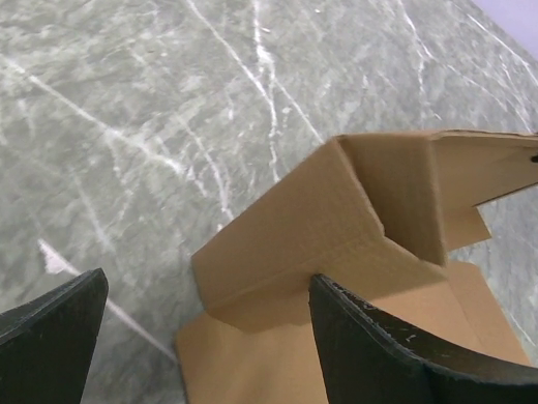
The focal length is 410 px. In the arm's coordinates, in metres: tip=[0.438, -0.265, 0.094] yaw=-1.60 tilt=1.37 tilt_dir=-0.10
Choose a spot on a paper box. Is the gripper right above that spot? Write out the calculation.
Paper box: at (306, 243)
Going straight down, the gripper lands at: (162, 329)
Error right in the picture ~ 0.029 m
Error up in the picture ~ 0.009 m
Picture right, in the arm's axes = (cos(yaw), sin(yaw)) = (cos(-1.60), sin(-1.60)) = (-0.029, -1.000)
Picture up, in the arm's axes = (-sin(yaw), cos(yaw)) = (1.000, -0.029)
Move = error right * picture right + error up * picture up = 0.029 * (-0.029, -1.000) + 0.009 * (1.000, -0.029) = (0.008, -0.029) m
Goal = tip + move = (0.438, -0.265) + (0.008, -0.029) = (0.446, -0.294) m
Distance to move = sqrt(0.008**2 + (-0.029)**2) = 0.030 m
Lined up (within 0.02 m)? 0.030 >= 0.02, so no
